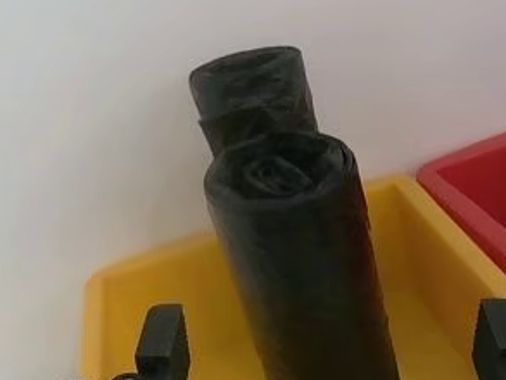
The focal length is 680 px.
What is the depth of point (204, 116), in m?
0.277
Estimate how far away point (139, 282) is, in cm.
36.1
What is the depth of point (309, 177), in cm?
18.5
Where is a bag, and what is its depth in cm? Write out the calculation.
Position in the image: (316, 292)
Edge pixels: (249, 318), (381, 290)
Apparent size = sqrt((381 - 249)**2 + (318 - 290)**2) = 135 px
True size ~ 3.9 cm
Distance from the camera = focal length * true size / apparent size = 680 * 3.9 / 135 = 19.6 cm
